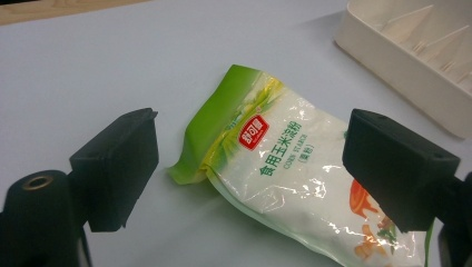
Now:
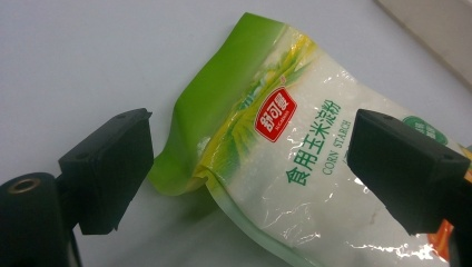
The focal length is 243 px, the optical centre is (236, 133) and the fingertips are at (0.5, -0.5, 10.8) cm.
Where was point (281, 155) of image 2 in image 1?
[257, 158]
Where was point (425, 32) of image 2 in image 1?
[375, 67]
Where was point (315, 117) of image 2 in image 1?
[282, 133]
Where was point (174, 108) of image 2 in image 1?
[185, 132]
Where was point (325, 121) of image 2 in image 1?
[289, 136]
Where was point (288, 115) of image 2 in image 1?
[262, 132]
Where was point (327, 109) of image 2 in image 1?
[291, 127]
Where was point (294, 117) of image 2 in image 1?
[267, 134]
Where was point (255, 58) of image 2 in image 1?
[238, 96]
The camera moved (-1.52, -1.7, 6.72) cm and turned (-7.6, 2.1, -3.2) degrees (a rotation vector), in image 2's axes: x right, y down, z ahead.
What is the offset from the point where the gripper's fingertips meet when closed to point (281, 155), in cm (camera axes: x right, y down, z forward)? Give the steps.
Same point in image 1: (257, 158)
Lens distortion: small
With the camera's turn undone = (257, 158) rotated by (7.6, -2.1, 3.2) degrees = (247, 127)
Shift in x = 247 - 281 = -34 px
Pixels from centre = 247 - 236 = 11 px
Depth = (focal length * move right - pixels from centre * move ahead) / shift = (243 * (-1.52) - 11 * 6.72) / (-34) = (-369.36 - 73.92) / (-34) = -443.28 / (-34) = 13.0 cm
Right of the camera = (x - centre x) * depth / focal length = (281 - 236) * 13.0 / 243 = 2.4 cm
Down from the camera = (y - centre y) * depth / focal length = (155 - 133) * 13.0 / 243 = 1.2 cm
From the fingertips = (right, down, depth) - fingertips = (2.4, 1.2, 13.0) - (0.5, -0.5, 10.8) = (1.9, 1.7, 2.2) cm
Would the fingertips close on that exact spot? no
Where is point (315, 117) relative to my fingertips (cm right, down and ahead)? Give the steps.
Same point in image 1: (282, 133)
Lens distortion: small
With the camera's turn undone = (282, 133) rotated by (7.6, -2.1, 3.2) degrees = (274, 103)
Shift in x = 274 - 315 = -41 px
Pixels from centre = 274 - 236 = 38 px
Depth = (focal length * move right - pixels from centre * move ahead) / shift = (243 * (-1.52) - 38 * 6.72) / (-41) = (-369.36 - 255.36) / (-41) = -624.72 / (-41) = 15.2 cm
Right of the camera = (x - centre x) * depth / focal length = (315 - 236) * 15.2 / 243 = 4.9 cm
Down from the camera = (y - centre y) * depth / focal length = (117 - 133) * 15.2 / 243 = -1.0 cm
From the fingertips = (right, down, depth) - fingertips = (4.9, -1.0, 15.2) - (0.5, -0.5, 10.8) = (4.4, -0.5, 4.4) cm
Would the fingertips close on that exact spot? no
